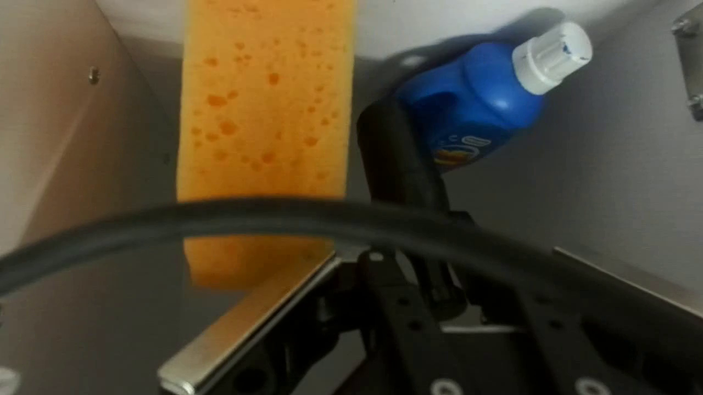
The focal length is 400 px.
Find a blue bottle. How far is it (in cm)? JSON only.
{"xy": [472, 100], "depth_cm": 18.9}
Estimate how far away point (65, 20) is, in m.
0.147
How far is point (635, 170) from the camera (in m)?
0.180
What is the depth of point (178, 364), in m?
0.083
